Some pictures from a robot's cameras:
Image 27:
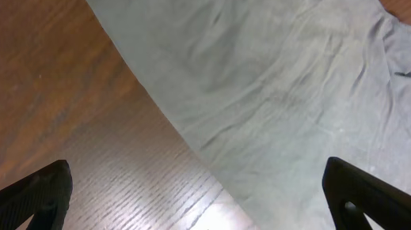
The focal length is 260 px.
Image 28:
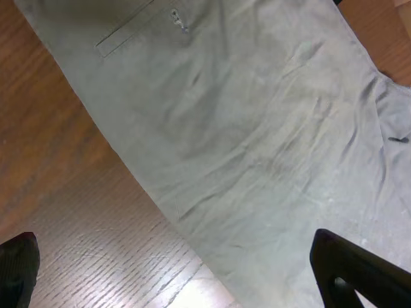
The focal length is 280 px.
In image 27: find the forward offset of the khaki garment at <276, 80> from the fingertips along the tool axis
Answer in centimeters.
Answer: 18 cm.
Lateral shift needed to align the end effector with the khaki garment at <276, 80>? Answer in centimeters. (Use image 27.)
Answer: Right: 8 cm.
